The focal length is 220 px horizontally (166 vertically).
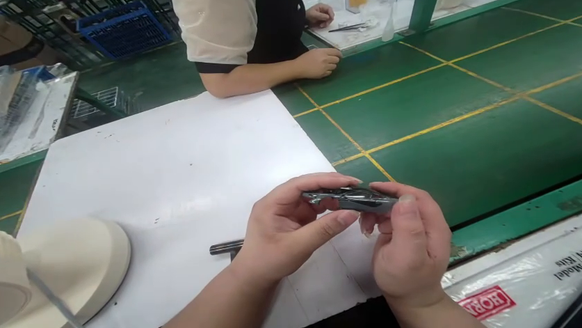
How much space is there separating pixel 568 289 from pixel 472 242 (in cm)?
9.9

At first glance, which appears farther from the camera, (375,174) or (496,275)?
(375,174)

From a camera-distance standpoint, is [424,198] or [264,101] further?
[264,101]

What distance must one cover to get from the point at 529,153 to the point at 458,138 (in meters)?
0.104

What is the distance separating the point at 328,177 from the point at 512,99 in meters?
0.486

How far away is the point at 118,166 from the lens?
19.90 inches

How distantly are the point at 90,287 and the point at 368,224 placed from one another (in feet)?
1.234

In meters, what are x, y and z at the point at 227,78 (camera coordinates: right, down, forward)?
(-0.139, -0.251, 0.516)

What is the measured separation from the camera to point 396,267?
170 millimetres

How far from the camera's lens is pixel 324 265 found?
0.914 feet

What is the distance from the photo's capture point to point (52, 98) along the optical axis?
0.868m

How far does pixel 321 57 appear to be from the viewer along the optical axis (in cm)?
52.3

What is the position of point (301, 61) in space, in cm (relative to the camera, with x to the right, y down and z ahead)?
(2.8, -31.6, 52.5)

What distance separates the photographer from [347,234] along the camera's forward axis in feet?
0.976

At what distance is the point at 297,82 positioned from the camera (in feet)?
1.927

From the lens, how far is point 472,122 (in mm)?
381

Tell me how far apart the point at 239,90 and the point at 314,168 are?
325mm

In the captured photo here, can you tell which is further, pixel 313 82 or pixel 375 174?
pixel 313 82

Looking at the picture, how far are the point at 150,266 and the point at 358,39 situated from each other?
33.57 inches

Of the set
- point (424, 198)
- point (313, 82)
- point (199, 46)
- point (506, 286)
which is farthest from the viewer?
point (313, 82)

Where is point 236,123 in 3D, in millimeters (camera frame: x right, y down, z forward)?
(-117, -116, 505)

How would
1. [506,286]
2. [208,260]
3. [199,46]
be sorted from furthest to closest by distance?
[199,46] > [208,260] > [506,286]

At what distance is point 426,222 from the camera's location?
0.183 m
